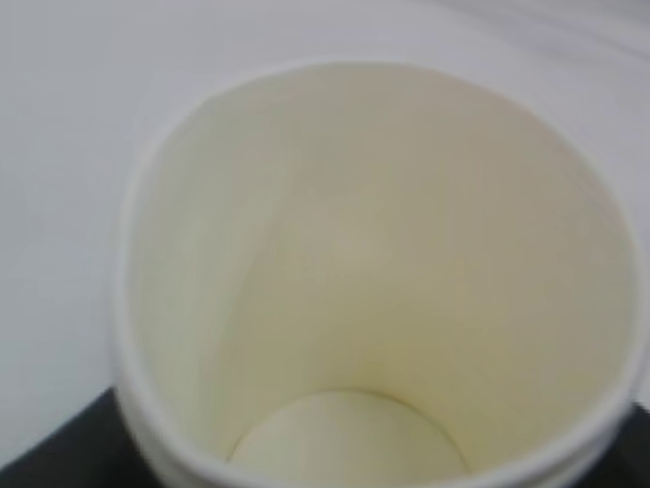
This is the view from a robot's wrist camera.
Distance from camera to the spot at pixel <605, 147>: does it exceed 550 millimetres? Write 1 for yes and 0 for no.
0

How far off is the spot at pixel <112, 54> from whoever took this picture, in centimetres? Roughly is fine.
I'd estimate 29 centimetres.

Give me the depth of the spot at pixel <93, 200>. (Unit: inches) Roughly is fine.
The depth is 9 inches.

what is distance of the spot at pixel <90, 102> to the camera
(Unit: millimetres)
261 millimetres.

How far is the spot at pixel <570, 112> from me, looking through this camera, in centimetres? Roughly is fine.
The spot at pixel <570, 112> sits about 28 centimetres away.

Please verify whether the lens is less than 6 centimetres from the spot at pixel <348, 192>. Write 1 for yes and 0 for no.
0

